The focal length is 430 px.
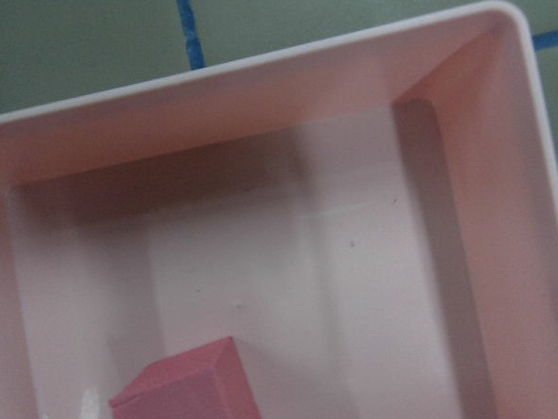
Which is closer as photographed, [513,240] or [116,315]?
[513,240]

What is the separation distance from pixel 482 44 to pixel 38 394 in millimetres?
351

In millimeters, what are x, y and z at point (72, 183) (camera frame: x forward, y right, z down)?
(306, -146, -19)

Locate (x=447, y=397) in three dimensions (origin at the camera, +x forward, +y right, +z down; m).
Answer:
(0.283, 0.109, 0.122)

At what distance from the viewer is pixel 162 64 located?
306mm

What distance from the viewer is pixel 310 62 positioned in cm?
20.2

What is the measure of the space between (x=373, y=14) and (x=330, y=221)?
0.14 metres

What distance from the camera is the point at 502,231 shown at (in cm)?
23.3

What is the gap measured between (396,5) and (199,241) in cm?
20.9

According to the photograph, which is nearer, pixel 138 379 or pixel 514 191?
pixel 514 191

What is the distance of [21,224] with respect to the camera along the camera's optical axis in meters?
0.31

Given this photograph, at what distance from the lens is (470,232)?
0.27 m

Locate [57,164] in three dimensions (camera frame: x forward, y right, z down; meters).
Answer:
(0.280, -0.143, -0.029)

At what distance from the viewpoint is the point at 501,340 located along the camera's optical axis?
0.847 feet

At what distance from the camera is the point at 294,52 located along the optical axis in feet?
0.63

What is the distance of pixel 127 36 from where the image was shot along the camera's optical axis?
308 millimetres

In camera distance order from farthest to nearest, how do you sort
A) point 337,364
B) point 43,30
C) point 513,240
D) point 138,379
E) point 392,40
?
1. point 43,30
2. point 337,364
3. point 138,379
4. point 513,240
5. point 392,40

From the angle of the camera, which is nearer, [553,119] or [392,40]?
[392,40]

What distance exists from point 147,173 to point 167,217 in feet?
0.11

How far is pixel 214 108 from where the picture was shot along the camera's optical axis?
23.6cm

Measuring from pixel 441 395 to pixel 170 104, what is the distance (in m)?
0.24

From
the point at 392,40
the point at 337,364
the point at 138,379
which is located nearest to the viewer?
the point at 392,40

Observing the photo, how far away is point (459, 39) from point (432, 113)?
0.08 meters
